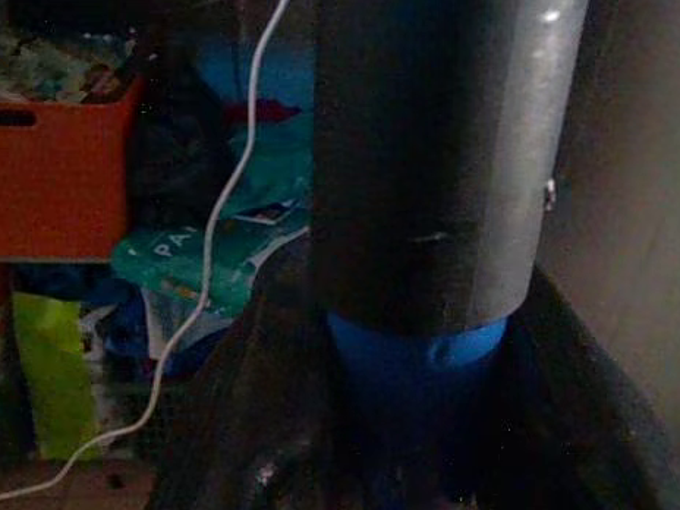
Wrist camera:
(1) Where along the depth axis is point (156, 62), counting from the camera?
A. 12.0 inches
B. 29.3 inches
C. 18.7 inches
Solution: B
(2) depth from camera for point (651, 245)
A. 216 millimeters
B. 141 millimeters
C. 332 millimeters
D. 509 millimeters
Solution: D
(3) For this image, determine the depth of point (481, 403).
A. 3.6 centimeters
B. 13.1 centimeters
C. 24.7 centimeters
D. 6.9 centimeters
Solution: D
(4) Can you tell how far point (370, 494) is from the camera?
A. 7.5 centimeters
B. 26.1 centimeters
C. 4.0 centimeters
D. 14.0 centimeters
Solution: A
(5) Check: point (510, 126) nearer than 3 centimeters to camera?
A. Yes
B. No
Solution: B
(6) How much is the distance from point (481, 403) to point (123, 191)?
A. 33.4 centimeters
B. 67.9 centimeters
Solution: B
